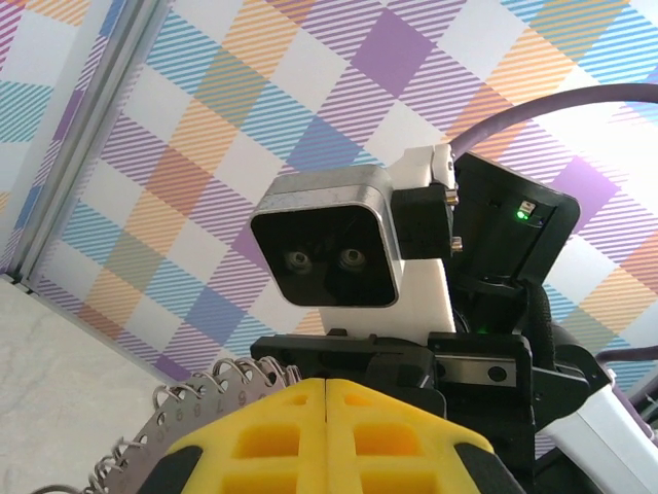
(1) What depth would a depth sensor at the camera report for pixel [441, 135]? Answer in centimetres.
Solution: 60.5 cm.
(2) what depth is pixel [264, 180] at
Answer in centimetres.
Solution: 65.8 cm.
(3) What's the depth of pixel [592, 133] in this frame? Answer in centimetres.
Solution: 58.0 cm.
(4) Relative to the camera, is pixel [259, 15] nearer than pixel [500, 223]?
Solution: No.
(5) Relative to the camera, is pixel [203, 225] nearer than pixel [496, 219]?
Solution: No.
